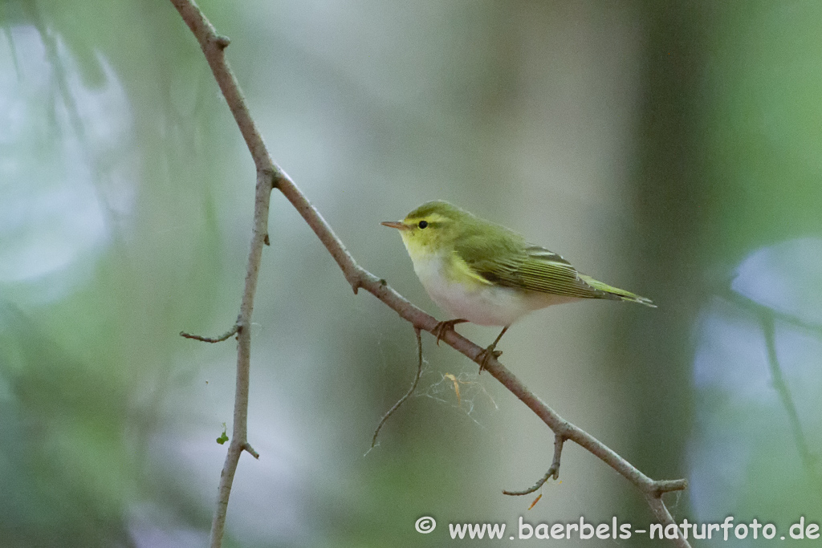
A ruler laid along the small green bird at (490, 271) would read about 12 cm.
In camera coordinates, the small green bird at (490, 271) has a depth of 35 cm.
